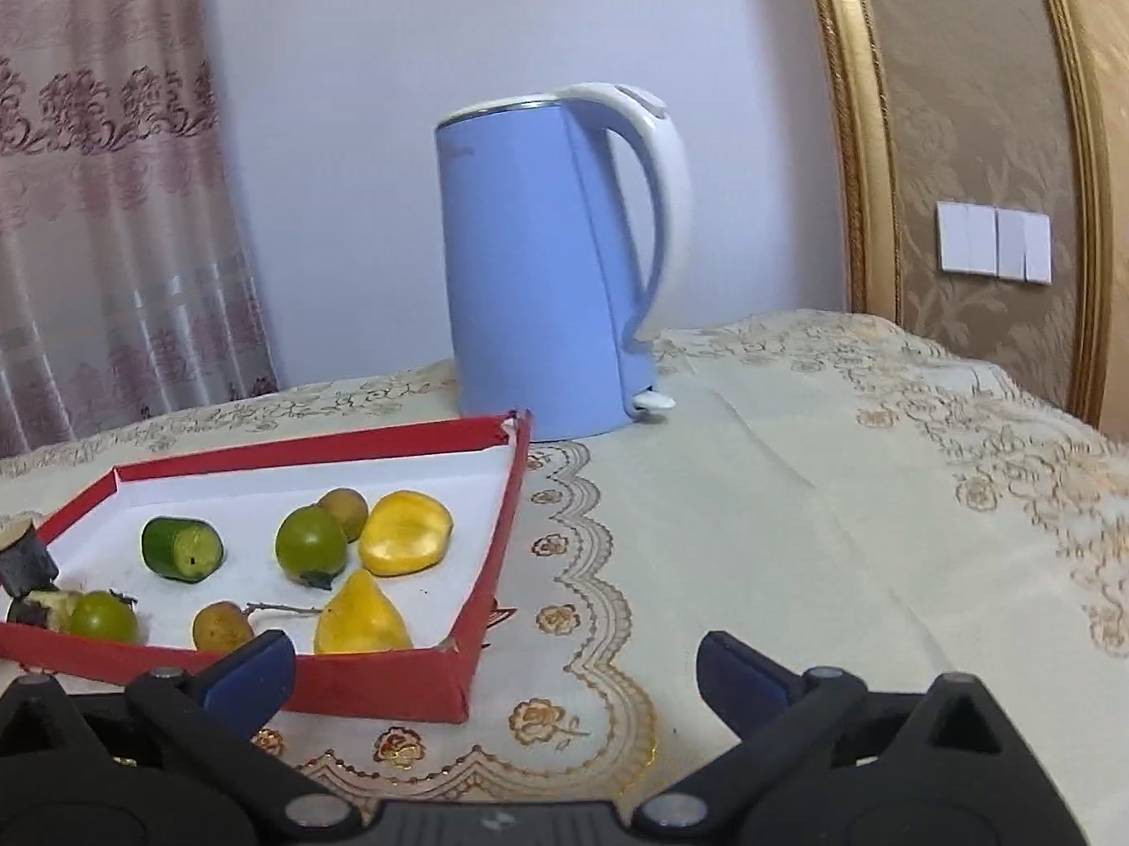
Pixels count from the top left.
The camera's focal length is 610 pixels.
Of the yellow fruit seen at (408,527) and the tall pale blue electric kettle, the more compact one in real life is the yellow fruit.
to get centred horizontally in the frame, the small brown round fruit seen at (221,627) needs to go right.
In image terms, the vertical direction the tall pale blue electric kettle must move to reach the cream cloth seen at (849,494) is down.
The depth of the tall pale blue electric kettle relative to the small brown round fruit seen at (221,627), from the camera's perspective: farther.
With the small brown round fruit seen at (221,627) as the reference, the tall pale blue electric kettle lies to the right in the picture.
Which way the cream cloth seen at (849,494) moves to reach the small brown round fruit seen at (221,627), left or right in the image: left.
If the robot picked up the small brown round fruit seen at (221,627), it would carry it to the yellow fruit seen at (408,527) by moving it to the right in the frame.
